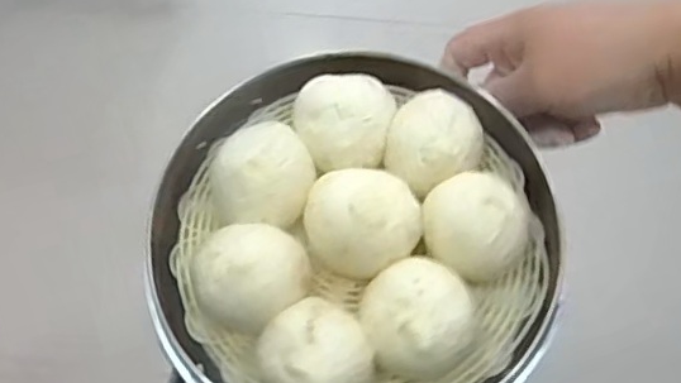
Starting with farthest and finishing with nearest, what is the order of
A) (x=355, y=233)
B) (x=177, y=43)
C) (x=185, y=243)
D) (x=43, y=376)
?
(x=177, y=43) → (x=43, y=376) → (x=185, y=243) → (x=355, y=233)

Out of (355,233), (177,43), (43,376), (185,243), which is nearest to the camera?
(355,233)

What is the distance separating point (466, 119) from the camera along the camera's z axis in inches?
13.84

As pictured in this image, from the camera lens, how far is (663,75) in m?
0.342

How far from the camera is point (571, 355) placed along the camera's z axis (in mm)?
1332

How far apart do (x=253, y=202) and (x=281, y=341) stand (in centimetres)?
6.7

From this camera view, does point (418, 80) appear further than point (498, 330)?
Yes

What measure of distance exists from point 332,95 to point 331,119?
0.039 feet

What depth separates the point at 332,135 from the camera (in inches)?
13.68

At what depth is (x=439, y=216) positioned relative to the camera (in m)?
0.332

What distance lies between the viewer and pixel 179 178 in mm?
369

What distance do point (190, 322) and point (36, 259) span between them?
1214mm

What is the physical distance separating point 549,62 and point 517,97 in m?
0.023

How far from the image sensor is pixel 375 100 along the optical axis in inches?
14.08

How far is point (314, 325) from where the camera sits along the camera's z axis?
12.26 inches

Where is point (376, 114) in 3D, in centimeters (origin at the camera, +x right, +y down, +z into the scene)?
(1.7, -3.7, 35.5)

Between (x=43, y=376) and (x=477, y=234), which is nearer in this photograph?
(x=477, y=234)

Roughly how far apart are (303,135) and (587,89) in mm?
136

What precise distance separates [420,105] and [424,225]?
0.058m

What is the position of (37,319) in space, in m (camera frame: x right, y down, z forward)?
(-0.554, 0.234, 1.372)

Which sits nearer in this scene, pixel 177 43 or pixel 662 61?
pixel 662 61

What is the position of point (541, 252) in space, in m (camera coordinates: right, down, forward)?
(0.096, 0.029, 0.354)

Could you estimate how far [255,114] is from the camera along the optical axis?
1.283 ft
